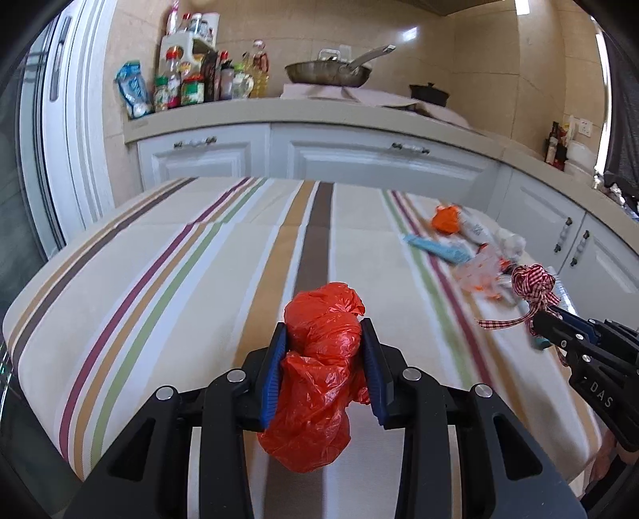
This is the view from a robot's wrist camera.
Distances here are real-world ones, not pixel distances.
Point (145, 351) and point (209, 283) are 3.5 inches apart.
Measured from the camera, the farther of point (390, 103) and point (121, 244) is point (390, 103).
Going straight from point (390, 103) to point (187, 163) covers 23.2 inches.
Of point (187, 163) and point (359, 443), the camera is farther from point (187, 163).
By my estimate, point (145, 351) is 5.5 inches from the camera.
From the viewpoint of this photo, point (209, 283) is 8.2 inches away.
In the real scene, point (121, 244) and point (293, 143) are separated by 19.0 inches, point to point.
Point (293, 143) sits 22.7 inches from the camera.
